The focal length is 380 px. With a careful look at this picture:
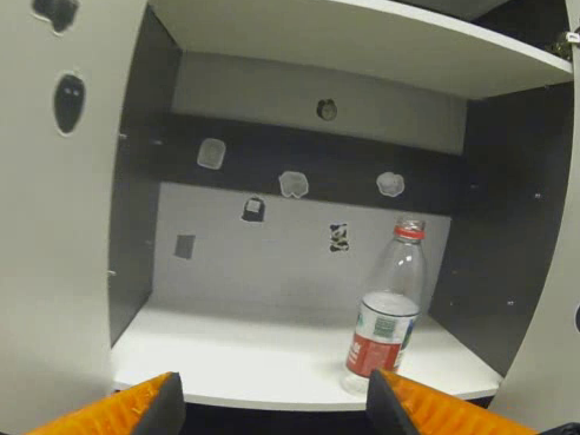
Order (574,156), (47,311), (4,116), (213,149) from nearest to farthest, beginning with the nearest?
(4,116) < (47,311) < (574,156) < (213,149)

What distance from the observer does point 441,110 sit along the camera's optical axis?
0.59 metres

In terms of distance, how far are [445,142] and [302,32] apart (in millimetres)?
342

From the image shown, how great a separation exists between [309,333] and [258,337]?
82 mm

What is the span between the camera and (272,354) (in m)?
0.46

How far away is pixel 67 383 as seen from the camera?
22.2cm

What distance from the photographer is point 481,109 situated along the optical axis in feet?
1.81

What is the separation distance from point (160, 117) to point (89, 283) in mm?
316

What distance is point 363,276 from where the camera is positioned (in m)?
0.63

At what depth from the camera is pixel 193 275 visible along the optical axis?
604mm

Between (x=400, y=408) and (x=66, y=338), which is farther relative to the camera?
(x=66, y=338)

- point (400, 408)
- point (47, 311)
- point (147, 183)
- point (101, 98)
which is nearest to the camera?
point (400, 408)

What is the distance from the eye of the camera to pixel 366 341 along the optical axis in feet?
1.19

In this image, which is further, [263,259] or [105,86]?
[263,259]

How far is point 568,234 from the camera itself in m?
0.33

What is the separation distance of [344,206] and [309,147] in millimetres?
123

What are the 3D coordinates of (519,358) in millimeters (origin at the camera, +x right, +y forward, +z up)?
(279, 369, -200)

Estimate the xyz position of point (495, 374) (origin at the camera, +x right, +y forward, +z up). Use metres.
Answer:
(0.280, 0.419, -0.246)

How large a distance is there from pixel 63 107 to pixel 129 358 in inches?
12.79

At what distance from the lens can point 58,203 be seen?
20.5 centimetres

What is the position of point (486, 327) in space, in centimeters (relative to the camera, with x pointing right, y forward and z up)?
(28.3, 47.2, -18.3)

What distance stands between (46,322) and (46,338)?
0.01 meters
